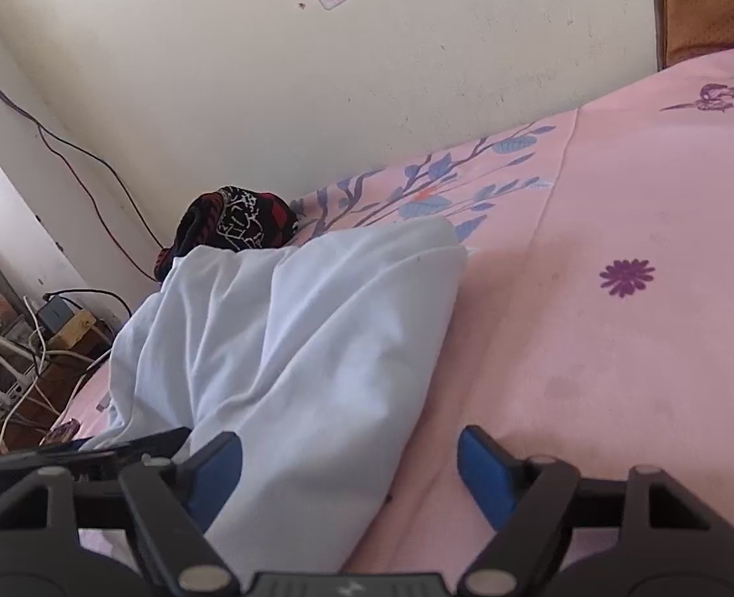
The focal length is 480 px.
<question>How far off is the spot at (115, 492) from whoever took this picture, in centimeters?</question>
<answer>7.8 centimeters</answer>
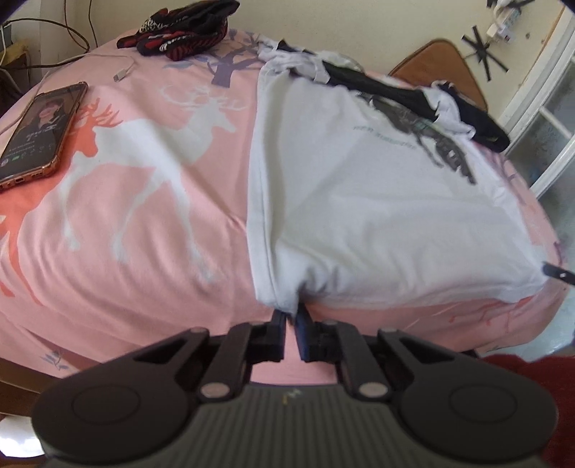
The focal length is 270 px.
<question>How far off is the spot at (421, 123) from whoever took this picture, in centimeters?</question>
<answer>38.6 centimeters</answer>
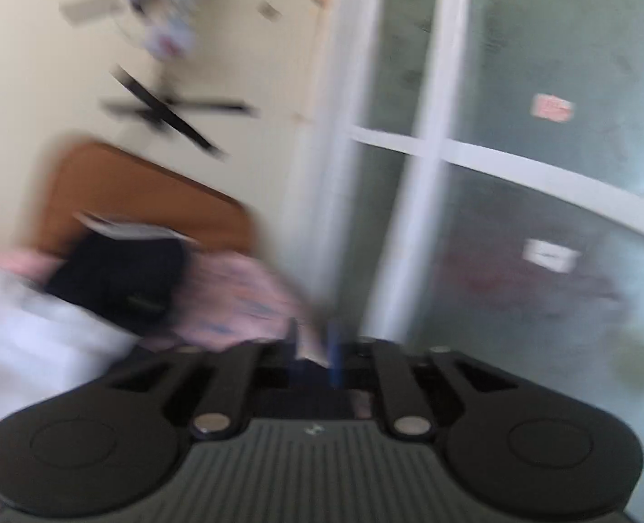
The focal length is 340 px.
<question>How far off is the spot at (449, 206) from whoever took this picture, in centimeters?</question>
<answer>38.0 centimeters</answer>
